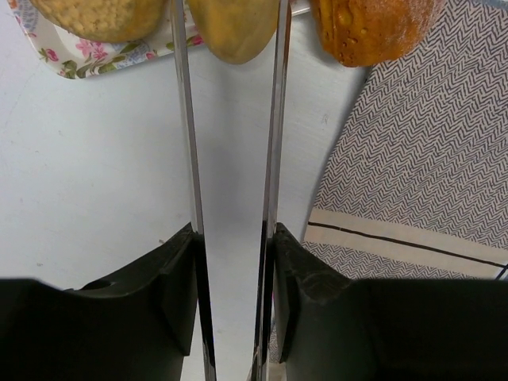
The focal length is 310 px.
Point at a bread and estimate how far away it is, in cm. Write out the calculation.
Location: (362, 32)
Opposite edges: (319, 33), (425, 33)
Size in the image = 425 − 319 = 106 px
Real size ≈ 4.7 cm
Distance from the camera = focal length × real size / size in the image = 310 × 4.7 / 106 = 13.7 cm
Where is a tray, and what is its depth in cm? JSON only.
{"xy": [75, 57], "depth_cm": 18.7}
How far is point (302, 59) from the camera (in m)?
0.18
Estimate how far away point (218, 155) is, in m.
0.21
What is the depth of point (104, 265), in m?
0.26
